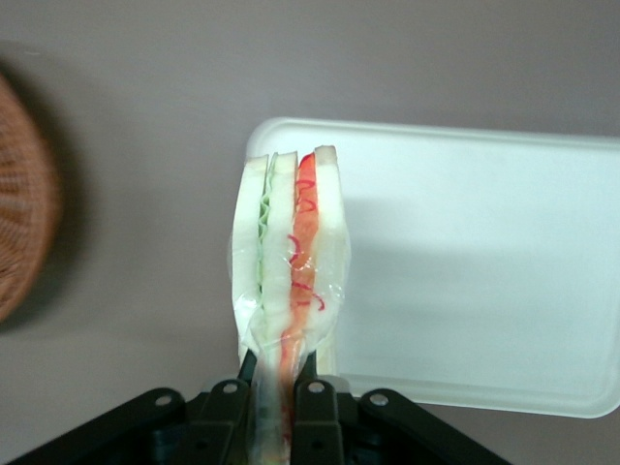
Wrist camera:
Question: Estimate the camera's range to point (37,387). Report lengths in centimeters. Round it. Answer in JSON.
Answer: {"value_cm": 41}

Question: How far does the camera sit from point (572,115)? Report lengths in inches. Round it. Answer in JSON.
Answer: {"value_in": 13}

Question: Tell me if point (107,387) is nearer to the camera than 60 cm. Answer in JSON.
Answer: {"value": true}

